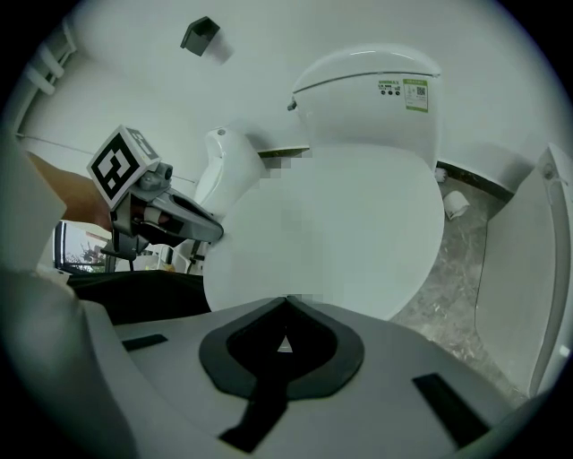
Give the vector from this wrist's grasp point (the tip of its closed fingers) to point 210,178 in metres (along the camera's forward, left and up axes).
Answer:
(0.772, 0.552, 0.426)

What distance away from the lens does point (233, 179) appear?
89.4 cm

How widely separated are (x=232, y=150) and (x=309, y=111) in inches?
26.53

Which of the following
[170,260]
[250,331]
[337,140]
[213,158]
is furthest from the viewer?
[213,158]

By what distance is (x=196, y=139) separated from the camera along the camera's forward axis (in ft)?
3.756

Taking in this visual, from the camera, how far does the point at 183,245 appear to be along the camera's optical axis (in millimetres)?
834

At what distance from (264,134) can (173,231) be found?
3.792 ft

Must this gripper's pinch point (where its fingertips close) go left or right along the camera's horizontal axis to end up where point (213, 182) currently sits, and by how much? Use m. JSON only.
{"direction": "left", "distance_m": 0.502}

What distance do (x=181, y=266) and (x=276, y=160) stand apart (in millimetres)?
1224

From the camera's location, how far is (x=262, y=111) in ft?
2.418

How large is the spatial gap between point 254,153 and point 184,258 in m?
0.927

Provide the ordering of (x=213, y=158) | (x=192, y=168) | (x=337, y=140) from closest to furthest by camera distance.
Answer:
(x=337, y=140) < (x=213, y=158) < (x=192, y=168)

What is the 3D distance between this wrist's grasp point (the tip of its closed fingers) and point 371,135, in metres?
0.420

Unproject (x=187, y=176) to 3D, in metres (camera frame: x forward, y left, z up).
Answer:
(1.253, 1.114, 0.600)

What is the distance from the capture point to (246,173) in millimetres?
942

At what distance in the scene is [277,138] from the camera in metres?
0.971

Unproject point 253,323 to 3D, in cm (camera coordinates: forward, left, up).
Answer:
(6.9, 2.0, -5.4)

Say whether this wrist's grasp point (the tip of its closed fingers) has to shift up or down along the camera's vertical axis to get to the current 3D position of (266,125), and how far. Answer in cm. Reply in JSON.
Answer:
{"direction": "up", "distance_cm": 84.0}

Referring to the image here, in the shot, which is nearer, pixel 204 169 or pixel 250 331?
pixel 250 331

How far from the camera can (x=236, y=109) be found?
778mm

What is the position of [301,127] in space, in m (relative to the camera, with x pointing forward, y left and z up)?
(0.764, -0.090, 0.670)

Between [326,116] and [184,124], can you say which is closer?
[326,116]

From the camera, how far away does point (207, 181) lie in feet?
2.978

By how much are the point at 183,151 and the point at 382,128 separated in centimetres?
170.0

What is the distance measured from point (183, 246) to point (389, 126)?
3.981ft

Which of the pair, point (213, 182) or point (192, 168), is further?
point (192, 168)

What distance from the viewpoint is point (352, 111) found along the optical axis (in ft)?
0.842
